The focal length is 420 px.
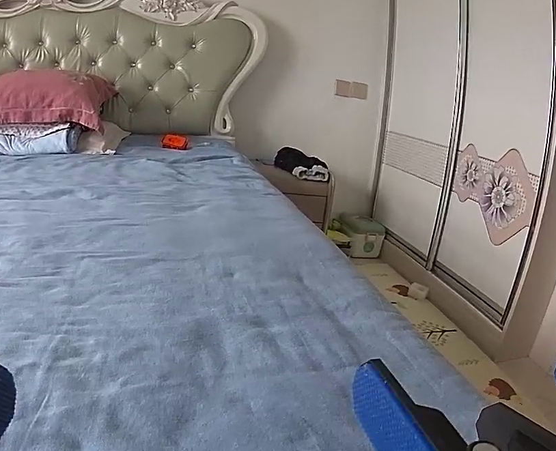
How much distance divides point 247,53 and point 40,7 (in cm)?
106.9

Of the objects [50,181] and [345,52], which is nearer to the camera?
[50,181]

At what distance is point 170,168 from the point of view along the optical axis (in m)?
1.287

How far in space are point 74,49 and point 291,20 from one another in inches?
44.38

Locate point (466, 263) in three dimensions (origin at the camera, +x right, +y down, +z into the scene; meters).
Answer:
(0.834, 0.152, 1.711)

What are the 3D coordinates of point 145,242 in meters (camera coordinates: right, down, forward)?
(-0.215, 0.027, 0.661)

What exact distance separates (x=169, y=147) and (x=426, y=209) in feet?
4.082

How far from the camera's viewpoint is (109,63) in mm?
1792

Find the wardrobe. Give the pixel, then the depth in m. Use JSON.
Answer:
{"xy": [470, 121], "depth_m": 1.691}

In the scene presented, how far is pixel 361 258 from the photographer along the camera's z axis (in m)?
2.275

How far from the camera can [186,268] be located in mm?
592

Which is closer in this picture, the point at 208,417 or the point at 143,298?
the point at 208,417

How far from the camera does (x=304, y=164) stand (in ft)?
6.664

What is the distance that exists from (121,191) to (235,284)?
20.63 inches

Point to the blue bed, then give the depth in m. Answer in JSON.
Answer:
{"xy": [46, 284], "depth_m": 0.481}

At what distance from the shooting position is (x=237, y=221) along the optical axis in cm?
83.6

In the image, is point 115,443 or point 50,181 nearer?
point 115,443

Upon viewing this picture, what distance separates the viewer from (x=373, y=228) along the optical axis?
7.522ft

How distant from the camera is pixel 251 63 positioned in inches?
78.14
